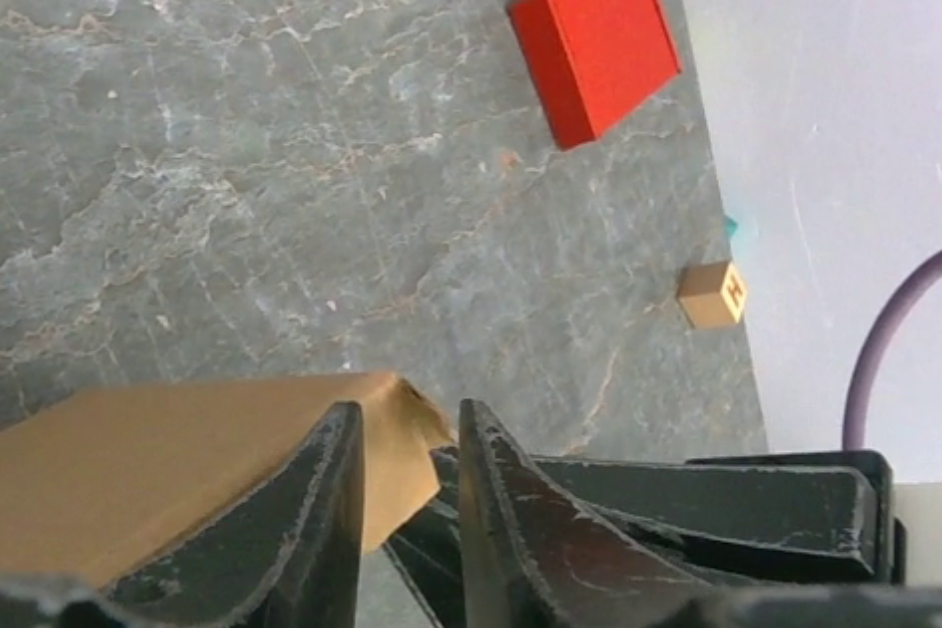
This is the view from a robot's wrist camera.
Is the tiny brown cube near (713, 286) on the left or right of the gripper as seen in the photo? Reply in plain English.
For the tiny brown cube near (713, 286), it's right.
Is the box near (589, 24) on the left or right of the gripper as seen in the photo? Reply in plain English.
For the box near (589, 24), it's right.
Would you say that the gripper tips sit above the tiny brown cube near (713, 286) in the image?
No.
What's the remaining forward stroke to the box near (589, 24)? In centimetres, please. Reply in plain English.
Roughly 32.8 cm.
